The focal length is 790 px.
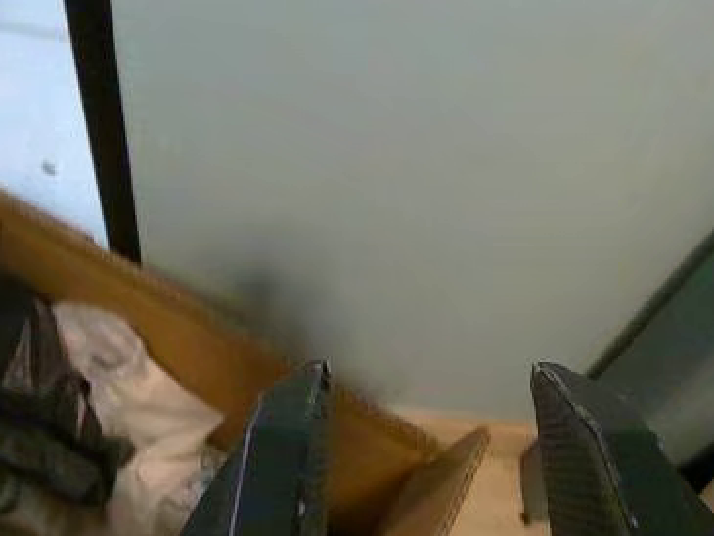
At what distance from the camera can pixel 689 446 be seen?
58.8 cm

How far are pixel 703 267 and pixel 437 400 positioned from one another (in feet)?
1.063

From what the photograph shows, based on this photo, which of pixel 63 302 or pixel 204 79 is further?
pixel 63 302

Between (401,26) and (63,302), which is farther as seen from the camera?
(63,302)

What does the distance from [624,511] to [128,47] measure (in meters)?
0.405

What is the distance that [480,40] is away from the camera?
1.329 ft

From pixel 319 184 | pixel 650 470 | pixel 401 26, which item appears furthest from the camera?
pixel 319 184

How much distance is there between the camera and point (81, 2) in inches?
16.10

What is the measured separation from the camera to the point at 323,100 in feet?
1.472

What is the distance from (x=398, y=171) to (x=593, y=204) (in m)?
0.128

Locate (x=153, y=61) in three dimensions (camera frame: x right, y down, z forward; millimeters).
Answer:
(-109, -111, 434)

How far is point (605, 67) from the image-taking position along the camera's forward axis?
415 mm

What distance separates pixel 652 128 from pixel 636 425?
1.298 feet

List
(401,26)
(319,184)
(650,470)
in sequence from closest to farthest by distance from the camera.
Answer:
(650,470) < (401,26) < (319,184)

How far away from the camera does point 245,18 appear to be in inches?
15.89

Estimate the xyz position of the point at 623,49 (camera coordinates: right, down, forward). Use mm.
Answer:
(135, -110, 404)

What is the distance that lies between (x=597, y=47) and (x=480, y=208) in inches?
5.64

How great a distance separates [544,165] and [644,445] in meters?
0.411

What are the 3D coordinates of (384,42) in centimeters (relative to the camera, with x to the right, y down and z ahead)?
(1.4, -11.5, 41.0)

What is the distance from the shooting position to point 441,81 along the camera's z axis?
43.0cm

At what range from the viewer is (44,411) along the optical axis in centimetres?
59.0

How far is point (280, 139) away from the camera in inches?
18.87

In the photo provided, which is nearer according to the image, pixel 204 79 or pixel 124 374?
pixel 204 79
